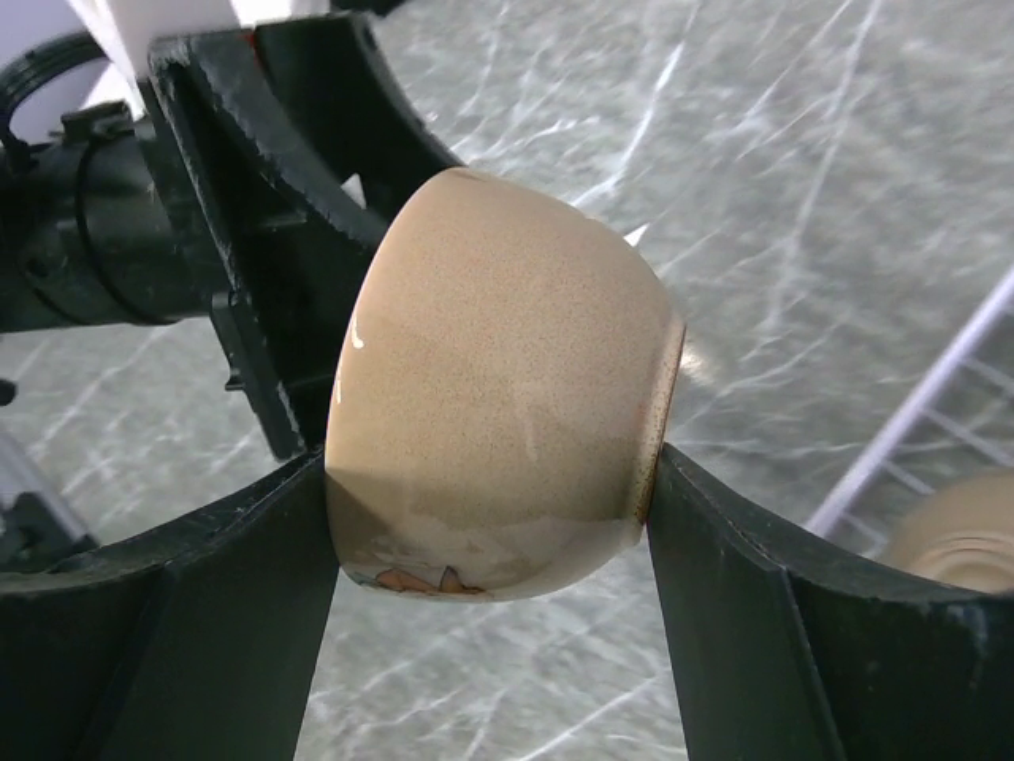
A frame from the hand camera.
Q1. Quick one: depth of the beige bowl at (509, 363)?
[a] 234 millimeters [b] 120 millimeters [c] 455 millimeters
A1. [b]

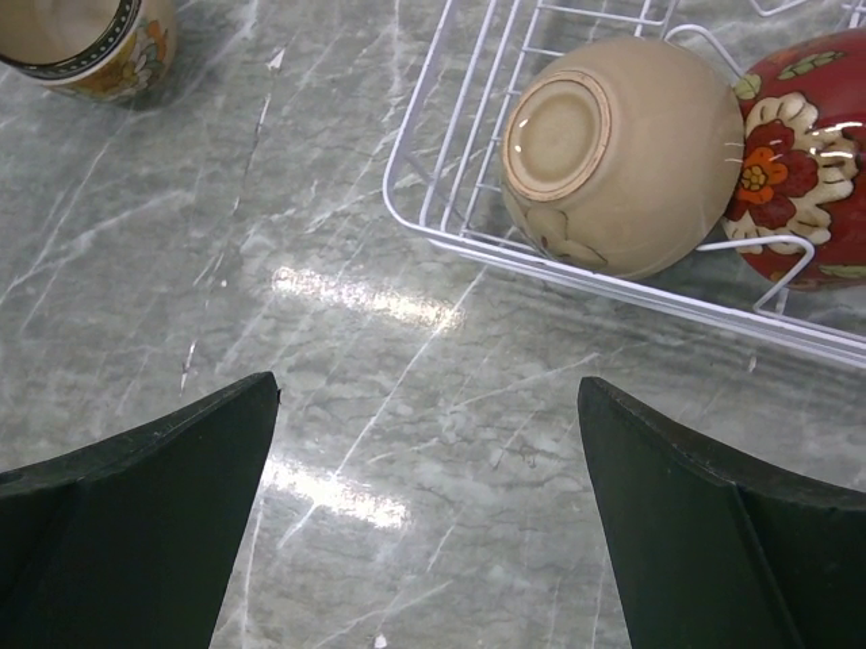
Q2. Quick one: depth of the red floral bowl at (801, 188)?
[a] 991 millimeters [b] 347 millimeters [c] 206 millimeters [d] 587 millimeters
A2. [c]

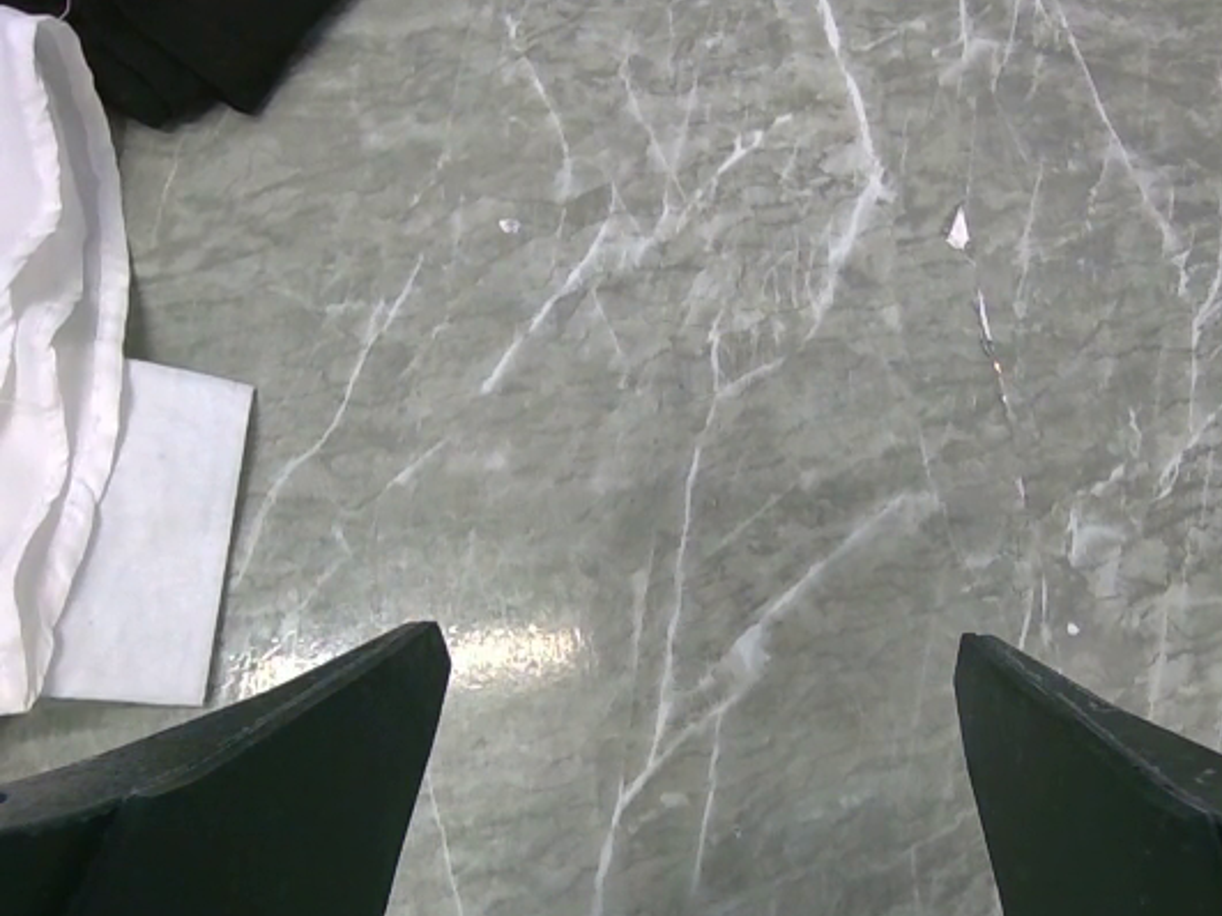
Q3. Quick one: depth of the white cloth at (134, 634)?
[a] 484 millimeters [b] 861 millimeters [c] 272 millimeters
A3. [c]

